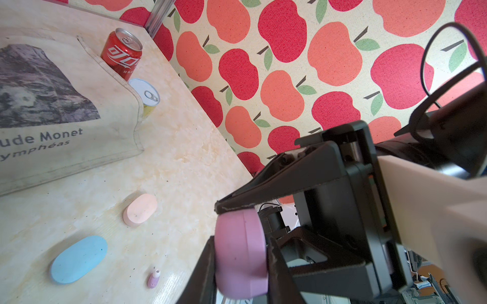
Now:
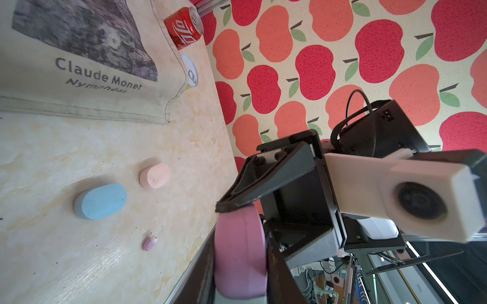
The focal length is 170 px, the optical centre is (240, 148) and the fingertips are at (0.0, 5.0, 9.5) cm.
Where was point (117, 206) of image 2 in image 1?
[98, 257]
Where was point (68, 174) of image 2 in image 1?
[35, 246]
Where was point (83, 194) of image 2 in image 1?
[53, 260]
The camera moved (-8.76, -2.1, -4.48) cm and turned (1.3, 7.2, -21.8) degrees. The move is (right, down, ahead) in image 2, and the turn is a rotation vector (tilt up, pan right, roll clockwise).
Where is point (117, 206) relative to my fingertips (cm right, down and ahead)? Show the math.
Same point in image 1: (98, 257)
Lens distortion: small
Without the rotation = (98, 257) rotated by (-1.3, -7.2, 21.8) degrees = (17, 204)
Shift in x = 17 - 117 = -100 px
Pixels from centre = 17 - 240 = -223 px
Depth = (focal length * move right - pixels from centre * move ahead) / shift = (170 * (-8.76) - (-223) * (-4.48)) / (-100) = (-1489.2 - 999.04) / (-100) = -2488.24 / (-100) = 24.9 cm
Right of the camera: about -17.9 cm
Down from the camera: about 7.8 cm
From the fingertips = (right, down, depth) - fingertips = (-17.9, 7.8, 24.9) - (0.0, 5.0, 9.5) = (-17.9, 2.8, 15.4) cm
Between the fingers? no
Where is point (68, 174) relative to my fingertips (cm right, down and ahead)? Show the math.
Same point in image 1: (35, 246)
Lens distortion: small
Without the rotation = (35, 246) rotated by (-1.3, -7.2, 21.8) degrees = (-59, 166)
Shift in x = -59 - 68 = -127 px
Pixels from centre = -59 - 240 = -299 px
Depth = (focal length * move right - pixels from centre * move ahead) / shift = (170 * (-8.76) - (-299) * (-4.48)) / (-127) = (-1489.2 - 1339.52) / (-127) = -2828.72 / (-127) = 22.3 cm
Right of the camera: about -22.5 cm
Down from the camera: about 3.2 cm
From the fingertips = (right, down, depth) - fingertips = (-22.5, 3.2, 22.3) - (0.0, 5.0, 9.5) = (-22.5, -1.8, 12.8) cm
Between the fingers? no
